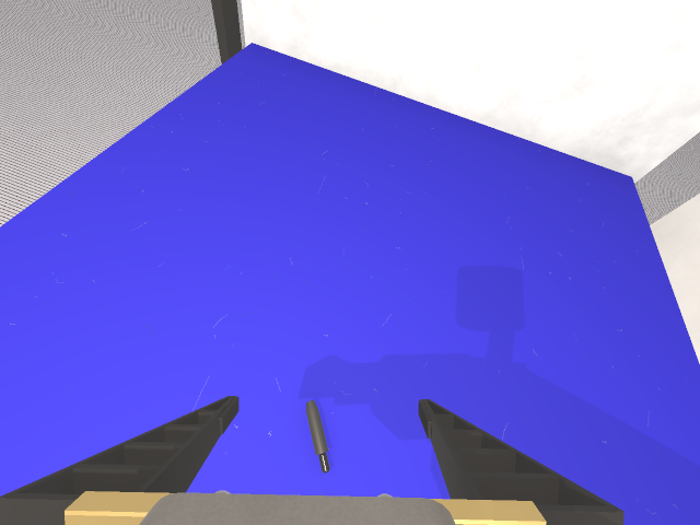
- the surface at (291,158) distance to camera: 36 cm
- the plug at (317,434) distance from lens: 20 cm
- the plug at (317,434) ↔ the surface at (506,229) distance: 30 cm
